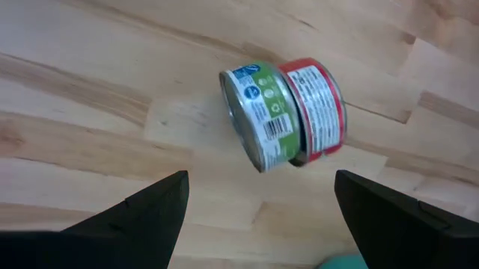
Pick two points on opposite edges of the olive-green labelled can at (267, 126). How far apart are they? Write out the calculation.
True size ≈ 7.2 cm
Edge pixels: (247, 65), (280, 163)
Size in the image = √((280 - 247)² + (163 - 65)²) = 103 px
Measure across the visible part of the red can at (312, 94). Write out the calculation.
True size ≈ 7.4 cm
Edge pixels: (308, 58), (320, 156)
Size in the image = √((320 - 308)² + (156 - 58)²) = 99 px
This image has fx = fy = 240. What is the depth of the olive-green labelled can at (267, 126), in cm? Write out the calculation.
Depth = focal length · true size / size in the image = 240 · 7.2 / 103 = 16.8 cm
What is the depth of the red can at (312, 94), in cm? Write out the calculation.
Depth = focal length · true size / size in the image = 240 · 7.4 / 99 = 17.9 cm
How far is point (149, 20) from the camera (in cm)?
19.0
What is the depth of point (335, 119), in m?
0.168
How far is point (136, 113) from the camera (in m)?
0.214
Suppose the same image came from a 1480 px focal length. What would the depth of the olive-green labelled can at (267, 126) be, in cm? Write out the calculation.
Depth = focal length · true size / size in the image = 1480 · 7.2 / 103 = 103.5 cm
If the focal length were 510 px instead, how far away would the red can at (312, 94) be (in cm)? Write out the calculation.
Depth = focal length · true size / size in the image = 510 · 7.4 / 99 = 38.1 cm
